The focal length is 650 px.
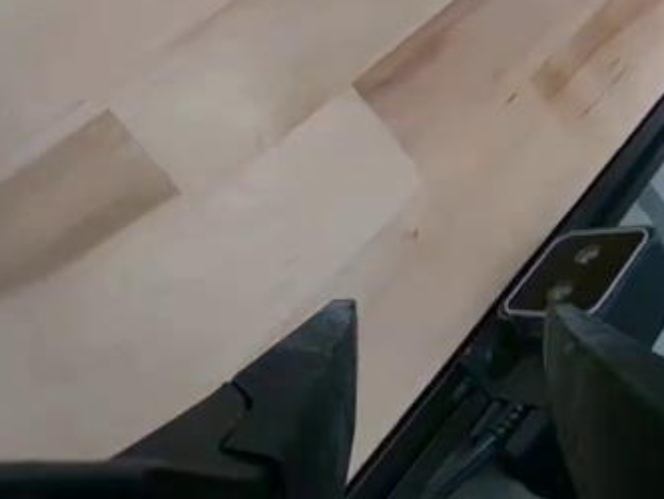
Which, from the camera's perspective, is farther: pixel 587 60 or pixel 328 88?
pixel 587 60

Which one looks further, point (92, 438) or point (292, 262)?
point (292, 262)

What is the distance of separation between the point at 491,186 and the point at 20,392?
0.167 m

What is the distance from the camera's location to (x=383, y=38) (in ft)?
0.762

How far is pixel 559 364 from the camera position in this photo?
0.100 metres

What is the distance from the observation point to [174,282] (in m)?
0.195

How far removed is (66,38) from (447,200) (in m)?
0.133

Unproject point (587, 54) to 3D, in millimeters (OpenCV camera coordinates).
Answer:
(113, -86, 271)

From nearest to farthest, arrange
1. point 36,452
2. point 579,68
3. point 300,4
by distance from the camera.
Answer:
point 36,452, point 300,4, point 579,68

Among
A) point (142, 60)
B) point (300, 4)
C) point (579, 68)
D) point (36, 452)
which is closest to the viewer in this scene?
point (36, 452)

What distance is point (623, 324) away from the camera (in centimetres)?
18.9

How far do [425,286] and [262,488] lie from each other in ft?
0.555

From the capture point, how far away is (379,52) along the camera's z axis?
0.231 metres

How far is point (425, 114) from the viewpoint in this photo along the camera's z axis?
0.771ft

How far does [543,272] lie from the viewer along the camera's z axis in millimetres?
224

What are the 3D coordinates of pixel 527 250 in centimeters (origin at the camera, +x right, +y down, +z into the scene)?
(7.6, 0.0, 24.5)

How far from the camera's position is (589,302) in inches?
7.56

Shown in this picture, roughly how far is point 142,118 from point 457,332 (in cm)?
12.6

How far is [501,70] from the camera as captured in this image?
25.2 centimetres

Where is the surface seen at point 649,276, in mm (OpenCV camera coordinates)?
(101, 9, 195)

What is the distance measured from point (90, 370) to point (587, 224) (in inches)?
7.52
